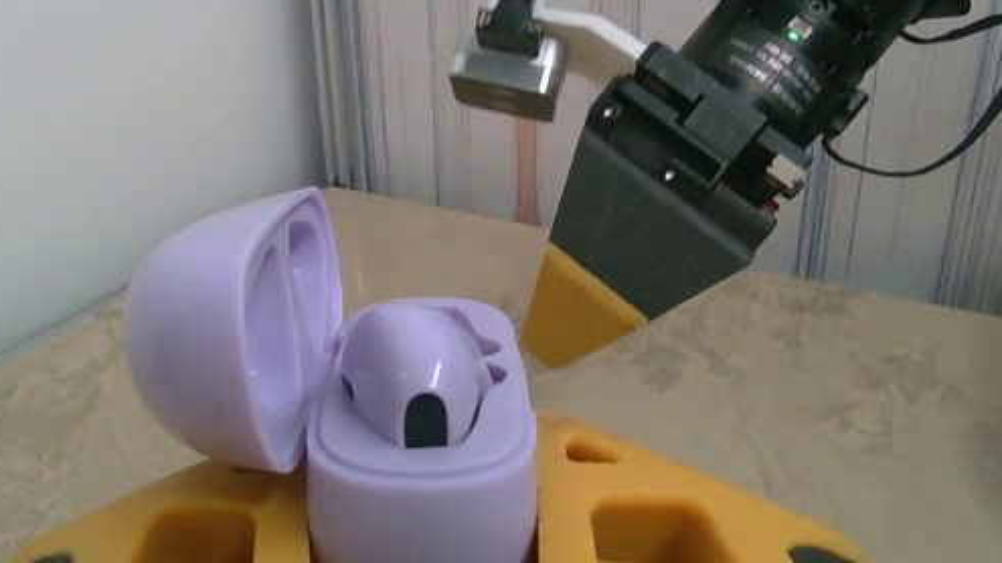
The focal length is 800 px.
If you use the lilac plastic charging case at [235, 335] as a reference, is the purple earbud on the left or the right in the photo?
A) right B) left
A
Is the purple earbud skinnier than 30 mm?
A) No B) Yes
B
